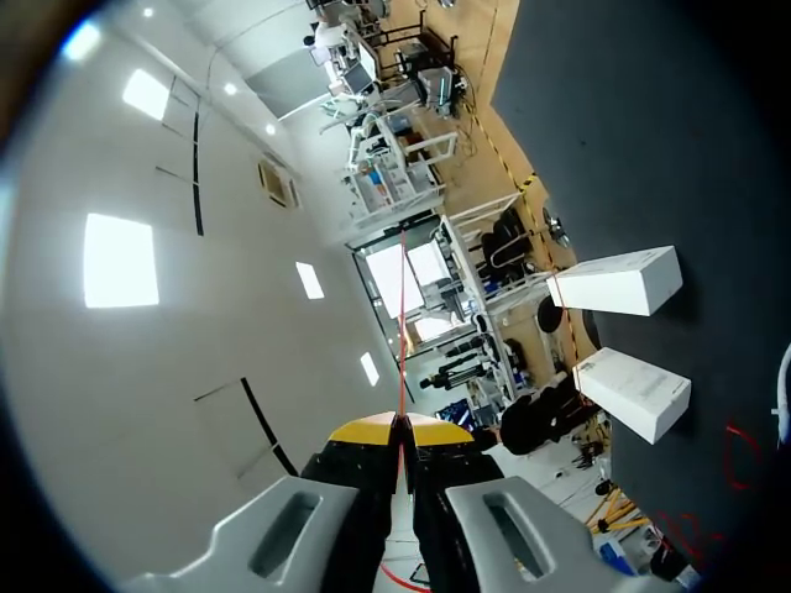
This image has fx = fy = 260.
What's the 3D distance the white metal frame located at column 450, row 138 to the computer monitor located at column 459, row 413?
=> About 309 cm.
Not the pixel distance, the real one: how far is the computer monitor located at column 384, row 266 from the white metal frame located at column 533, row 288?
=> Around 131 cm.
